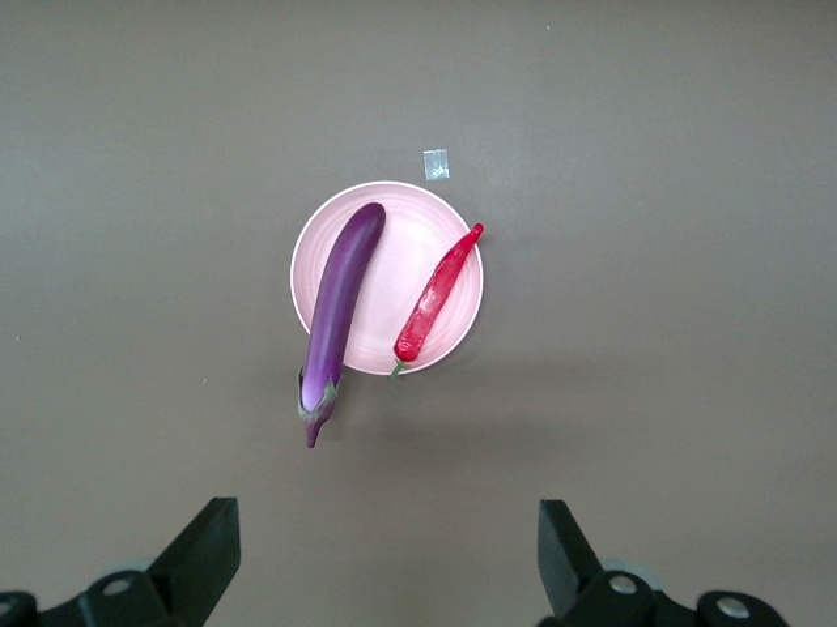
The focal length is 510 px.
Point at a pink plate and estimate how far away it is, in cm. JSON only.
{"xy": [423, 229], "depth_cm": 51.9}
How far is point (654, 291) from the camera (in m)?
0.520
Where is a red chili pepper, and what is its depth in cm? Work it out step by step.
Position in the image: (437, 290)
Opposite edges: (392, 376), (466, 234)
Apparent size = √((466 − 392)² + (376 − 234)²) = 160 px
True size ≈ 16.1 cm
Distance = focal length × true size / apparent size = 510 × 16.1 / 160 = 51.3 cm
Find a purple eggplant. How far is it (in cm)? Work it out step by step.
Position in the image: (347, 264)
Opposite edges: (306, 420), (365, 205)
Apparent size = √((365 − 306)² + (420 − 205)²) = 223 px
True size ≈ 21.7 cm
Distance = focal length × true size / apparent size = 510 × 21.7 / 223 = 49.6 cm
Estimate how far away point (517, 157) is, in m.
0.511
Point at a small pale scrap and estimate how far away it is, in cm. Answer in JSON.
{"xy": [437, 169], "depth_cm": 51.7}
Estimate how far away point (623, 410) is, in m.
0.537
